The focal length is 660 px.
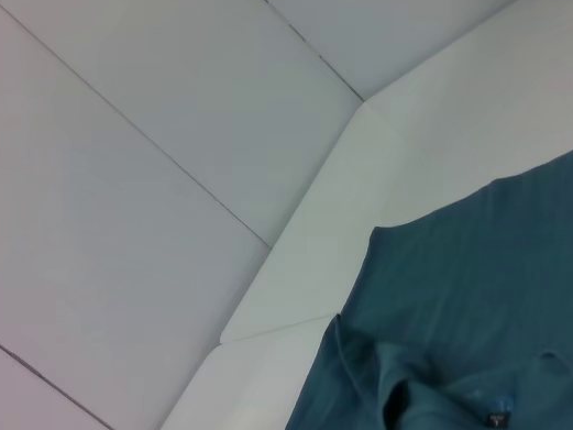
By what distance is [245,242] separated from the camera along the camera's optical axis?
1114mm

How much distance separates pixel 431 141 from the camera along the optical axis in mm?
905

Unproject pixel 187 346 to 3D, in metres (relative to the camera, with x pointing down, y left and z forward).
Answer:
(0.202, 0.151, 1.021)

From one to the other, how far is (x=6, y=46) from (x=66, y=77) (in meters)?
0.092

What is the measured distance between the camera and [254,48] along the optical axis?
118.7 centimetres

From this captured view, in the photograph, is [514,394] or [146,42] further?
[146,42]

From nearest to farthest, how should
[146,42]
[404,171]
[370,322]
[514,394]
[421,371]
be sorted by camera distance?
1. [514,394]
2. [421,371]
3. [370,322]
4. [404,171]
5. [146,42]

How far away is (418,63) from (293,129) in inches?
9.88

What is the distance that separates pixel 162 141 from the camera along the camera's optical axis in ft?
3.496

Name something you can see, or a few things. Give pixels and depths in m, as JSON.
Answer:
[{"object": "shirt", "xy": [509, 301], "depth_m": 0.532}]

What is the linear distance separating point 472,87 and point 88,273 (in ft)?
1.985

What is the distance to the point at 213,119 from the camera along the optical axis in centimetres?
112.1

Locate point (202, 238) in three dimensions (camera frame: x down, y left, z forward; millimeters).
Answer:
(37, 135, 1075)

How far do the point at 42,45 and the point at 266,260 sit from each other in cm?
48.1

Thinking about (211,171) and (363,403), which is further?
(211,171)

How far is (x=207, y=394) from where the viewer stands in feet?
2.990

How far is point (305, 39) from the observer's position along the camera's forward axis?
1.241 m

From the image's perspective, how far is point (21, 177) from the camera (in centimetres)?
94.3
